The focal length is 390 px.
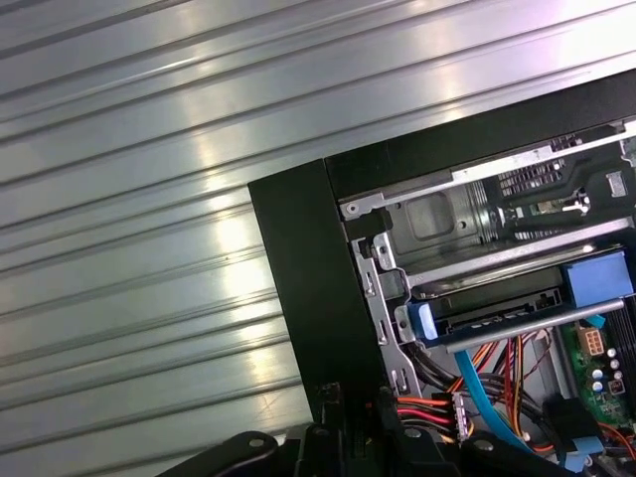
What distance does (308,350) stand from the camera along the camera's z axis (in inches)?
6.88

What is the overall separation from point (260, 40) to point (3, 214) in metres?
0.29

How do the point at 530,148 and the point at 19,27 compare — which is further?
the point at 19,27

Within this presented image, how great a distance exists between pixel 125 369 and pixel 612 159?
0.40m

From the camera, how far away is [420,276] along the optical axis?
189mm

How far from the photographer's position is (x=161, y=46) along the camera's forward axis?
359 mm

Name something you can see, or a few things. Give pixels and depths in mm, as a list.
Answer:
- case (299, 279): 175 mm

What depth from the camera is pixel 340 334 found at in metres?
0.17

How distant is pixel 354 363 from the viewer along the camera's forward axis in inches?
6.84

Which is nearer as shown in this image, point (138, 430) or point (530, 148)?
point (530, 148)

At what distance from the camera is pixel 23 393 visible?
36.6 centimetres

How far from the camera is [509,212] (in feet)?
1.04

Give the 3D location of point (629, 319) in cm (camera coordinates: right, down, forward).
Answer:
(25.0, 6.1, 31.2)

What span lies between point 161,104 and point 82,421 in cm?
30.3

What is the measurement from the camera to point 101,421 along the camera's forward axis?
1.184 feet

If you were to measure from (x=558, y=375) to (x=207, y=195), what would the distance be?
343mm

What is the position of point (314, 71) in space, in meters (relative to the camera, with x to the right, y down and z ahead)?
(-0.003, -0.155, 0.352)

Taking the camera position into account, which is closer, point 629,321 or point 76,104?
point 629,321
